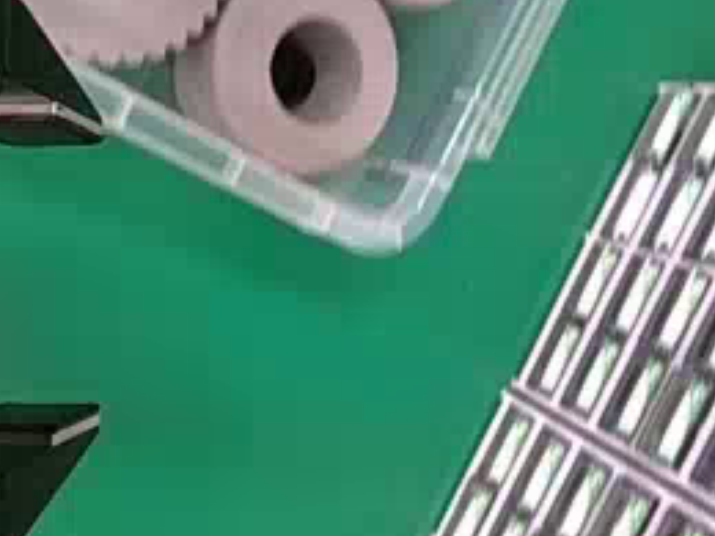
**I want to know how far the spot at pixel (x=251, y=182) is from the camera.**
24.5 centimeters.

**I want to know how far the spot at pixel (x=361, y=322) is from the camera.**
47.0 centimeters.

**I want to know how far the spot at pixel (x=708, y=20) is from the camera.**
58.9 centimeters.

